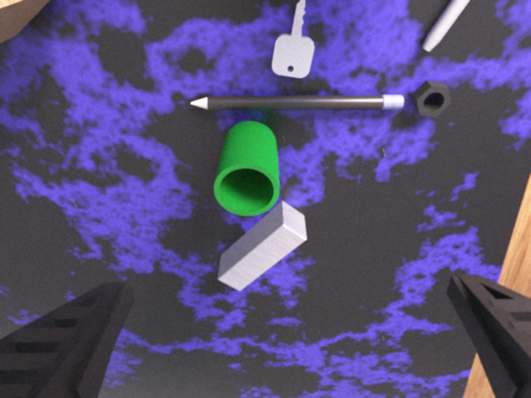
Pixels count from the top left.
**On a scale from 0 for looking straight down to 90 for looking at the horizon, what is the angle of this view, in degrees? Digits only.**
38

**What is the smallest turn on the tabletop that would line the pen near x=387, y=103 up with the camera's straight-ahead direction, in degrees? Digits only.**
89

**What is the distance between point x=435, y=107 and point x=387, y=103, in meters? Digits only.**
0.032

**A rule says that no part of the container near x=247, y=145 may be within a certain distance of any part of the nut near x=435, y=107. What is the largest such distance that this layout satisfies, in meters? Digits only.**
0.094

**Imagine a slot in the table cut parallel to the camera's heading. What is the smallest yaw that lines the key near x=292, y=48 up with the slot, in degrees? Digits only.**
8

